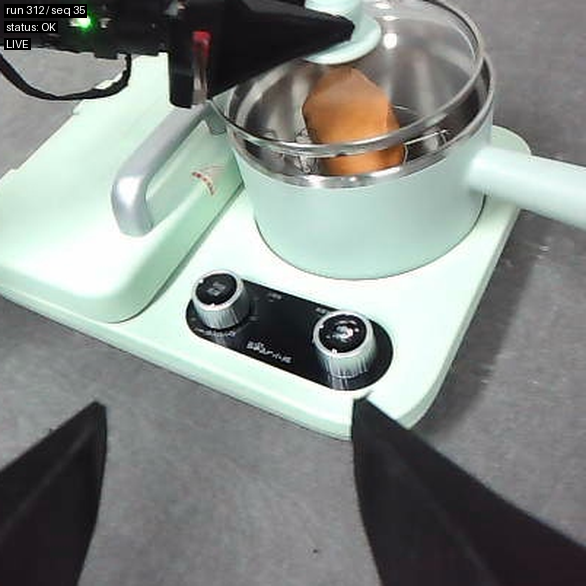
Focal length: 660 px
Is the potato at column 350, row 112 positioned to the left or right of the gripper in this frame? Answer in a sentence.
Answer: It's right for the potato at column 350, row 112.
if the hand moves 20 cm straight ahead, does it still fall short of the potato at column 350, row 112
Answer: Yes
